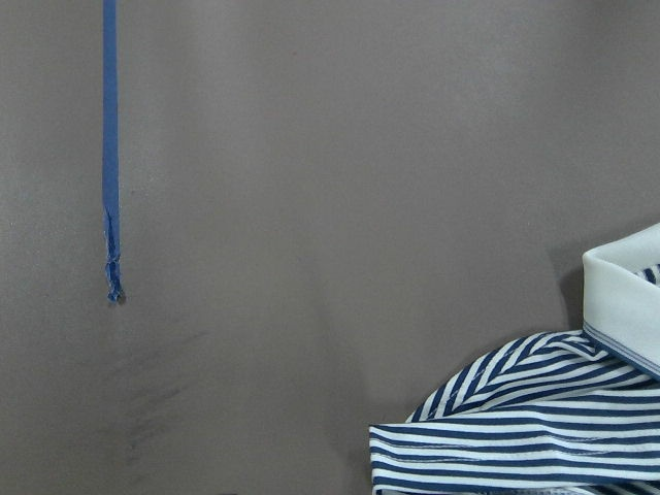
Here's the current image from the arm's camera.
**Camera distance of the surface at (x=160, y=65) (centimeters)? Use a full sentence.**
In this image, the depth of the surface at (x=160, y=65) is roughly 31.2 centimetres.

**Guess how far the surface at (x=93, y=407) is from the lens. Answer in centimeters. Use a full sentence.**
In camera coordinates, the surface at (x=93, y=407) has a depth of 24.9 centimetres.

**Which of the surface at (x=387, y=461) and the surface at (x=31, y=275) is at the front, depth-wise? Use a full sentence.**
Checking the surface at (x=387, y=461) against the surface at (x=31, y=275), the one with less depth is the surface at (x=387, y=461).

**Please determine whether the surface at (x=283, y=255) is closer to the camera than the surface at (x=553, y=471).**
No

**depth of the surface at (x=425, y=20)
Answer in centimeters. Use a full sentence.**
The picture puts the surface at (x=425, y=20) at a depth of 30.1 centimetres.

